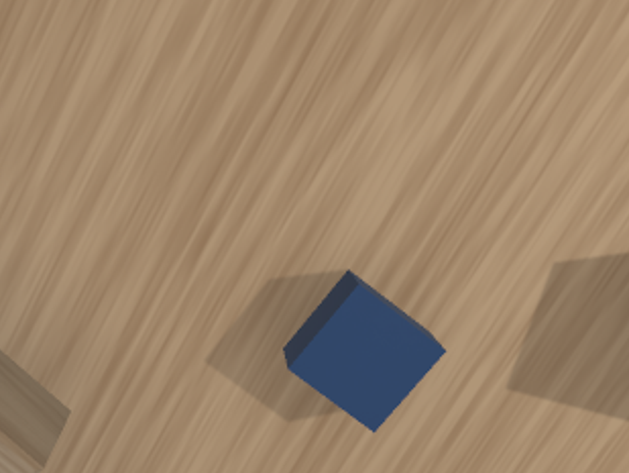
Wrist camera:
Query: The spot at pixel [522, 459] or the block at [361, 351], farther from camera? Use a full sentence.
Result: Of the spot at pixel [522, 459] and the block at [361, 351], the one farther from the camera is the spot at pixel [522, 459].
Query: Next, the distance between the block at [361, 351] and the spot at pixel [522, 459]. Measure in millimetres. Use a full sentence.
Result: The distance from the block at [361, 351] to the spot at pixel [522, 459] is 69 millimeters.
Query: I'd like the distance from the camera to the spot at pixel [489, 300]. Measure in millimetres. Use a full sentence.
Result: Measured from the camera, the spot at pixel [489, 300] is 223 millimeters away.
Query: Depth to the spot at pixel [306, 196], please. Measure in millimetres. Use a full sentence.
Result: Relative to the camera, the spot at pixel [306, 196] sits at a depth of 211 millimeters.
Query: From the camera, how far is the spot at pixel [613, 314], in millimetres? Use a full sentence.
Result: Judging by eye, the spot at pixel [613, 314] is 228 millimeters from the camera.
Query: what is distance between the spot at pixel [359, 270] and the spot at pixel [489, 300]
Measure in millimetres. Use a full sentence.
Result: A straight line from the spot at pixel [359, 270] to the spot at pixel [489, 300] would be 39 millimeters long.
Query: How far are the spot at pixel [347, 27] and the spot at pixel [613, 314] from each other, in millimetres? Use a full sentence.
Result: In the real scene, the spot at pixel [347, 27] and the spot at pixel [613, 314] are separated by 113 millimeters, point to point.
Query: The spot at pixel [347, 27] is how far from the camera, in millimetres? Use a full sentence.
Result: From the lens, the spot at pixel [347, 27] is about 204 millimeters away.
